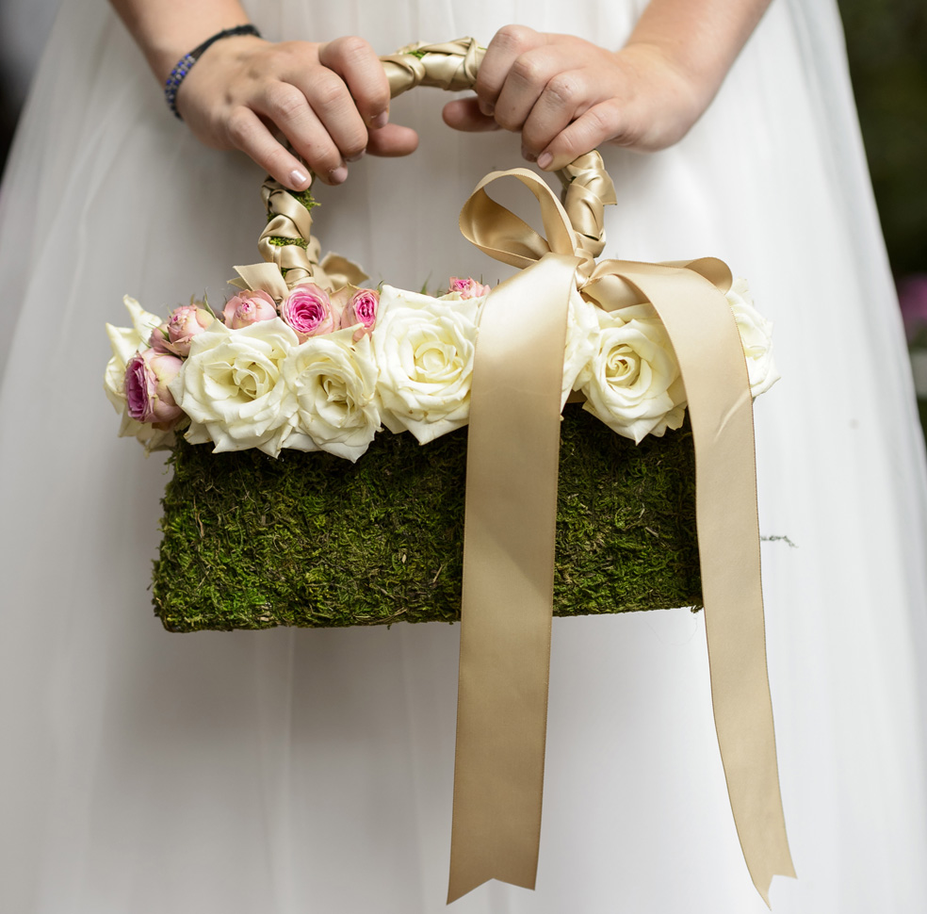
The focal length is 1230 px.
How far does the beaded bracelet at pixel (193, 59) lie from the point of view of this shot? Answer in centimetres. The camera is 50.2 centimetres from the beaded bracelet at pixel (193, 59).
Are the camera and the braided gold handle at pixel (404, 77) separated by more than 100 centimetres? No.
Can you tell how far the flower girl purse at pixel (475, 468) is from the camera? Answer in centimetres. 40.2 centimetres from the camera.
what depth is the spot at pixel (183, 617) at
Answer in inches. I'd estimate 16.5 inches.
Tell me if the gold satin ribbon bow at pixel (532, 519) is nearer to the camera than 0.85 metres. Yes.
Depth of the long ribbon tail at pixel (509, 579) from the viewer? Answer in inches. Somewhere near 15.8 inches.
